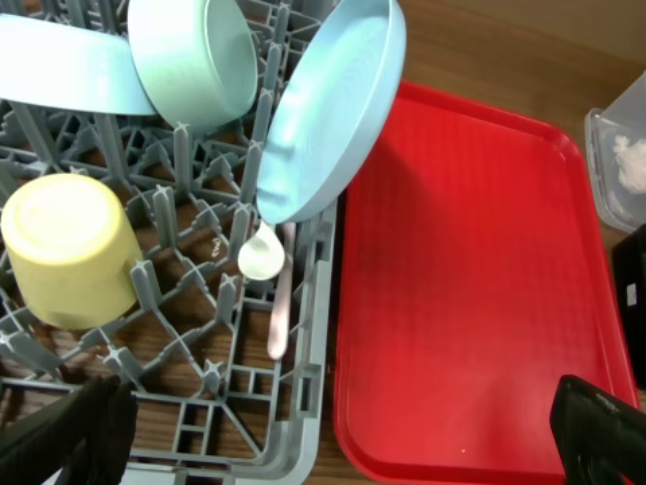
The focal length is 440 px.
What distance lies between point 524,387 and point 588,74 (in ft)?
1.64

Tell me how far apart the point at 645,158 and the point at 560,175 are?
10.4cm

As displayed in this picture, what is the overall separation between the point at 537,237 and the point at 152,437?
1.345ft

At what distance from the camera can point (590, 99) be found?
602 mm

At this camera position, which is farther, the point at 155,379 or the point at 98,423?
the point at 155,379

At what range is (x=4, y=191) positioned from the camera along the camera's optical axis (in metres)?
0.30

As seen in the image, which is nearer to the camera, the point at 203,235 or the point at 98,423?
the point at 98,423

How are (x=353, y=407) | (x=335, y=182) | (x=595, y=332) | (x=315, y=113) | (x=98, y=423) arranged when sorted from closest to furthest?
(x=98, y=423)
(x=335, y=182)
(x=353, y=407)
(x=315, y=113)
(x=595, y=332)

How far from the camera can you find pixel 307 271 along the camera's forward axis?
0.31m

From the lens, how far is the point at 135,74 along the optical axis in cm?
30.2

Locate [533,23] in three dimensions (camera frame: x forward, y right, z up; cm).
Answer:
(63.2, 31.5, 32.6)

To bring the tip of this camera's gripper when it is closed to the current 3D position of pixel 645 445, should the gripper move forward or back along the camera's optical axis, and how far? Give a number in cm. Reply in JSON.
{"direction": "back", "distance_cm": 3.2}

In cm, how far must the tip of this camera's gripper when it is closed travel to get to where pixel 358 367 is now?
27.3

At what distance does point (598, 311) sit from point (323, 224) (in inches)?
13.09

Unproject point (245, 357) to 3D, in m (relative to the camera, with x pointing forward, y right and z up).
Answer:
(0.334, -0.058, -0.087)

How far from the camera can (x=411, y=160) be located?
1.520 ft

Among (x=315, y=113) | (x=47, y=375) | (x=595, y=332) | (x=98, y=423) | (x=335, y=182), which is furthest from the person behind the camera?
(x=595, y=332)

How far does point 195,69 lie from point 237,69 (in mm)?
52

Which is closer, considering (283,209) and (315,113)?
(283,209)

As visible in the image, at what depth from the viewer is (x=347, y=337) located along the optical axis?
0.36 metres

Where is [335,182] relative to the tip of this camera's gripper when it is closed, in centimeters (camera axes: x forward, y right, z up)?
(17.2, 0.4, 7.0)

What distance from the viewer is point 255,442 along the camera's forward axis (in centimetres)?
31.1

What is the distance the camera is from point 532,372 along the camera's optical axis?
0.39 m

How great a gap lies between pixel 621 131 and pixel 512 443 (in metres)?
0.43

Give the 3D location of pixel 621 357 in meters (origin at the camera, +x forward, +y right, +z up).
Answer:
(0.411, 0.293, -0.113)

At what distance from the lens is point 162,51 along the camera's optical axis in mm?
294

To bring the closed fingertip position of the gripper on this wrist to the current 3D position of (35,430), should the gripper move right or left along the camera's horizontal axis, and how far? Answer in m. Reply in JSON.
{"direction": "left", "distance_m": 0.049}
